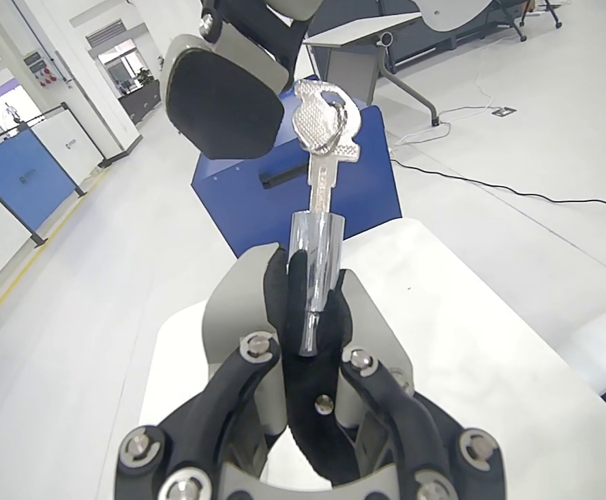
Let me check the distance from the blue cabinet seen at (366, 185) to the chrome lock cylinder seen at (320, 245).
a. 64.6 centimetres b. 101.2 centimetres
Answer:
a.
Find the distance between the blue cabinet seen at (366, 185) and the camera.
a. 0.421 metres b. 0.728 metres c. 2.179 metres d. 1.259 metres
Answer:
b.
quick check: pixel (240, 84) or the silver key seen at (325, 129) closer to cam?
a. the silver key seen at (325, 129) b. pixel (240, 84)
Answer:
a.
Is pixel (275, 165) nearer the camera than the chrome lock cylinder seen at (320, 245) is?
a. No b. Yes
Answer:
a.
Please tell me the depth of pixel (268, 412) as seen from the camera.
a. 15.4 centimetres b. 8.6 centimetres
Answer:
b.
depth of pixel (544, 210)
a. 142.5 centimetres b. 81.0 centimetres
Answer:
a.
